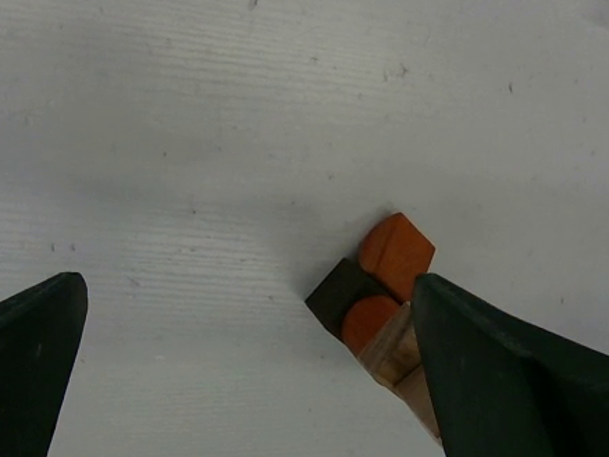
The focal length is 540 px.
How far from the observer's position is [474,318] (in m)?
0.107

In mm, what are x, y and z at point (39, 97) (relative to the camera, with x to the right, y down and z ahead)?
(-102, -51, 202)

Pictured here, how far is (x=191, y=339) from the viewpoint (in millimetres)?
251

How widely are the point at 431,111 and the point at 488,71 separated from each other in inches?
1.40

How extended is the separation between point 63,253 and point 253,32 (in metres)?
0.122

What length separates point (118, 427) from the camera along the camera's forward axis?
25.1 cm

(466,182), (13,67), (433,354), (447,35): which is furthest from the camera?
(466,182)

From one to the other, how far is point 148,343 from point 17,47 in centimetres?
13.5

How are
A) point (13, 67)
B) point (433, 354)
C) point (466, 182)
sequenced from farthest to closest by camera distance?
point (466, 182) > point (13, 67) > point (433, 354)

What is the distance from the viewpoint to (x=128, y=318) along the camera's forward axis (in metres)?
0.238

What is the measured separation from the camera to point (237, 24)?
0.219 m

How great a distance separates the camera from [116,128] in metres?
0.215

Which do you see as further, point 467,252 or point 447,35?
point 467,252

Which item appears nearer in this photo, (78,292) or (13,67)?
(78,292)

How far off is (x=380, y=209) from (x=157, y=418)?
147 mm

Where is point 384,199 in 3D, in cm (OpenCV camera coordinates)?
(3.8, -1.4, 26.5)

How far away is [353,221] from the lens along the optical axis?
0.862 ft

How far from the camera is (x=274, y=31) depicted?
22.5 cm

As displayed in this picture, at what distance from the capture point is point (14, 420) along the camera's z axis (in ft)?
0.356

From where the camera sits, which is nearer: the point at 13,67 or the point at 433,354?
the point at 433,354

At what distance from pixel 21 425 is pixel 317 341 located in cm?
17.7

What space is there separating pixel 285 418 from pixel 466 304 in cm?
19.0

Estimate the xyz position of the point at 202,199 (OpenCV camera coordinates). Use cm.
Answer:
(-4.5, -1.3, 23.4)
